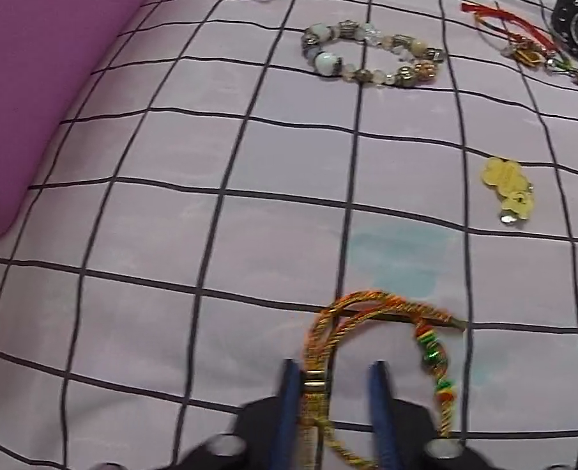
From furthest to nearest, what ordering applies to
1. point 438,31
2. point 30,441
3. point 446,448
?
point 438,31 → point 30,441 → point 446,448

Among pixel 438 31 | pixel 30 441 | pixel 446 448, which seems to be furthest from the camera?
pixel 438 31

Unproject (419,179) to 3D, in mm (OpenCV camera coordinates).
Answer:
(52, -23, 150)

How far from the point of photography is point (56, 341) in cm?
12.5

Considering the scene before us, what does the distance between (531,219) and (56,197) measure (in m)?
0.205

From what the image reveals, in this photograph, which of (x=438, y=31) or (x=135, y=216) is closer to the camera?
(x=135, y=216)

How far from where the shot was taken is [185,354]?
0.121 m

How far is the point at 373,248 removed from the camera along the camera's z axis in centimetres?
13.6

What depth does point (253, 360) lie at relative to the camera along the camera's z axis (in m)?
0.120

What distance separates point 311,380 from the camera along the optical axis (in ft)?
0.379

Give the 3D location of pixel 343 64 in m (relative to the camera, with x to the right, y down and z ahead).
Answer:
(0.026, -0.087, 0.186)

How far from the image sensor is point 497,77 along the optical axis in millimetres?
185

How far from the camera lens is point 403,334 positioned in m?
0.121

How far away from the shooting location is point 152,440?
0.363 feet

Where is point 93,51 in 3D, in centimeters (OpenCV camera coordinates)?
(-11.5, -10.7, 18.9)

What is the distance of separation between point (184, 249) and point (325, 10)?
0.563 feet

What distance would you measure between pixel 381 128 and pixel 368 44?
68mm

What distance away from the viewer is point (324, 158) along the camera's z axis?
155 millimetres

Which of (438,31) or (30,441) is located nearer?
(30,441)

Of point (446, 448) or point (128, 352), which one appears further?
point (128, 352)

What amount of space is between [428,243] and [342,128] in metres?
0.063

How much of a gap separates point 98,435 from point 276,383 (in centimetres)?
6.7

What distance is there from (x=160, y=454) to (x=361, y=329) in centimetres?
7.9
